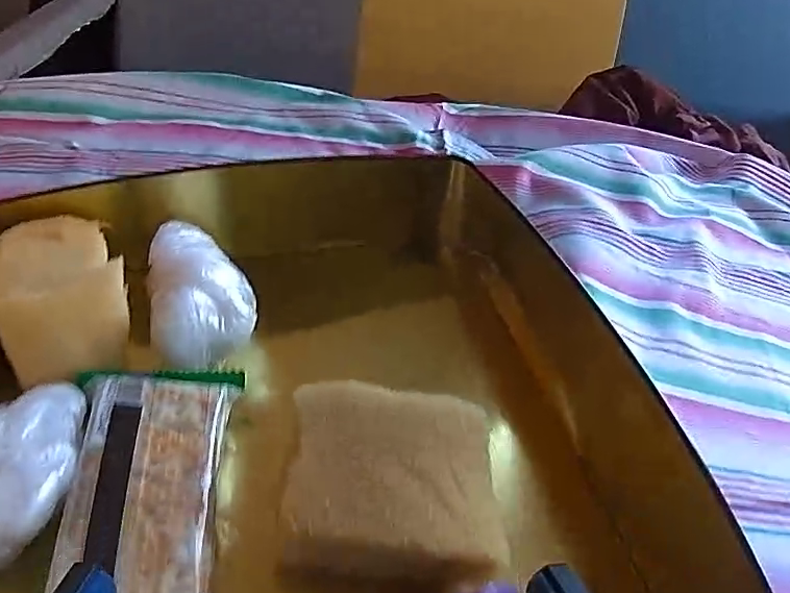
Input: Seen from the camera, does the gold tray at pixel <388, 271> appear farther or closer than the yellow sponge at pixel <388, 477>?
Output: farther
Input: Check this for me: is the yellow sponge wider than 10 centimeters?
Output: no
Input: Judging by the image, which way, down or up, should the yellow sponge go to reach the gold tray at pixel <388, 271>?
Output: up
